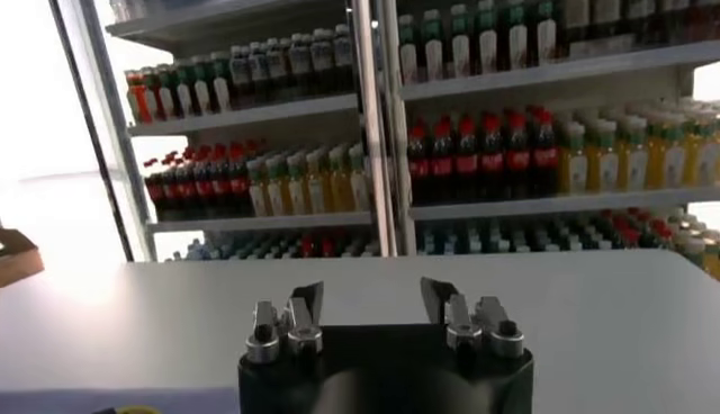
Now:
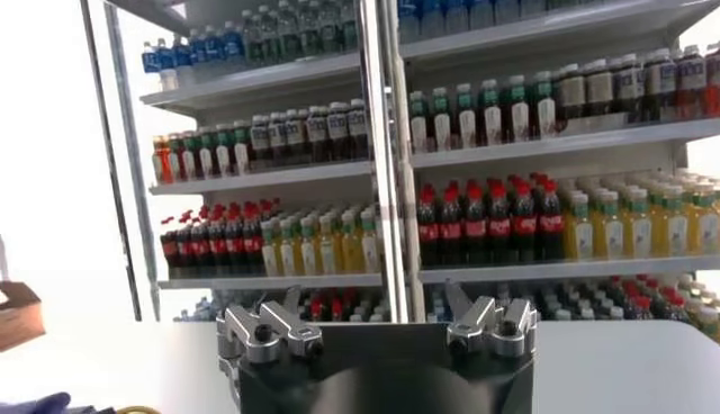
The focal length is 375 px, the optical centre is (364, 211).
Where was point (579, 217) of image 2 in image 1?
[574, 150]
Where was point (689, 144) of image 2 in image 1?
[696, 70]
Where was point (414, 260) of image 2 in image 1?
[405, 197]
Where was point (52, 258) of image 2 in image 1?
[42, 204]
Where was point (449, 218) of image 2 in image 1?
[440, 154]
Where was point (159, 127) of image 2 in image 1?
[131, 61]
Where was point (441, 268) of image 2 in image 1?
[432, 205]
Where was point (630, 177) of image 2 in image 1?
[631, 106]
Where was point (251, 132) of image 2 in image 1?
[230, 64]
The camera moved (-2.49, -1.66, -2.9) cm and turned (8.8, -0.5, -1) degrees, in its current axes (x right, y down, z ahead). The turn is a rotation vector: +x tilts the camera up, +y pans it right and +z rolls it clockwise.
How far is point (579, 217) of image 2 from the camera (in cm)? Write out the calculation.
Match in image 1: (574, 150)
Lens distortion: small
With the camera's turn undone = (574, 150) rotated by (-8.8, 0.5, 1) degrees = (576, 212)
Disparity in y = 212 - 217 = -5 px, too small to triangulate
Depth ~ 103.6 cm
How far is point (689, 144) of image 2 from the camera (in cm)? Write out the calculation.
Match in image 1: (696, 70)
Lens distortion: small
With the camera's turn undone = (696, 70) rotated by (-8.8, 0.5, 1) degrees = (689, 137)
Disparity in y = 137 - 144 = -7 px, too small to triangulate
Depth ~ 122.7 cm
